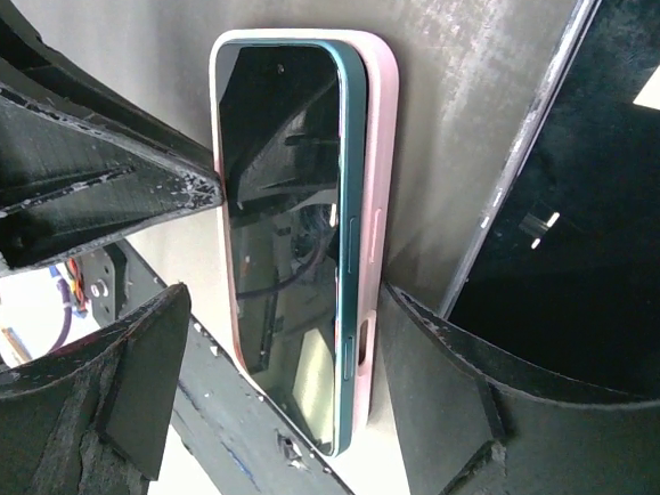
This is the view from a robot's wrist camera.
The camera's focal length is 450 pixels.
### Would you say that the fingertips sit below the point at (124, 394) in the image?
no

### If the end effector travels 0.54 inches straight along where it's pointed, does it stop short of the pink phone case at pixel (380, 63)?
yes

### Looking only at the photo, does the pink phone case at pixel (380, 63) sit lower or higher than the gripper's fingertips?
higher

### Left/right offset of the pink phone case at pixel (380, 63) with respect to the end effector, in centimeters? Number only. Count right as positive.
2.6

